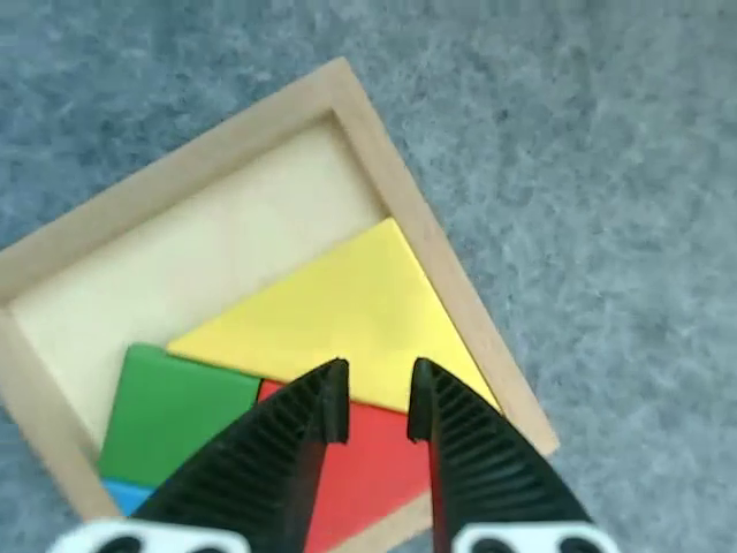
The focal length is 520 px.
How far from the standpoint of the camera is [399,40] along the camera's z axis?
0.472ft

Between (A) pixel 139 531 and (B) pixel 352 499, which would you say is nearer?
(A) pixel 139 531

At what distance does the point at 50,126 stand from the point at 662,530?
21.0cm

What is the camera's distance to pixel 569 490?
84mm

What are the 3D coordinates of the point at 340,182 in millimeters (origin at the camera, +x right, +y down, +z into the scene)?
(-11, -26, 142)

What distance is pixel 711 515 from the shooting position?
15.7 cm

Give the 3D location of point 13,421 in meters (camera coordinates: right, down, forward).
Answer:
(-0.102, 0.040, 0.143)

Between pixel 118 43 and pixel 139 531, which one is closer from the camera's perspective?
pixel 139 531

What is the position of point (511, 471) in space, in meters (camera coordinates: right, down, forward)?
(0.022, 0.033, 0.087)

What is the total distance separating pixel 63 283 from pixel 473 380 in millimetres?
115

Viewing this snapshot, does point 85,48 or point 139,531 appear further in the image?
point 85,48

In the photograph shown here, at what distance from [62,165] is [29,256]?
26 millimetres

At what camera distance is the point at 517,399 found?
0.15m

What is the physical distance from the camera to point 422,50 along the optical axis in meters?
0.14

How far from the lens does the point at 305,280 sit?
0.14 metres

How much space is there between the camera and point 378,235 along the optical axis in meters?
0.14

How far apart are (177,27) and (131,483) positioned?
0.401 feet

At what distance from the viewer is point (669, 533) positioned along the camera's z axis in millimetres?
157

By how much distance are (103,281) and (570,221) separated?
13.1 cm

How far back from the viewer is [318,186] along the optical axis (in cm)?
14.1
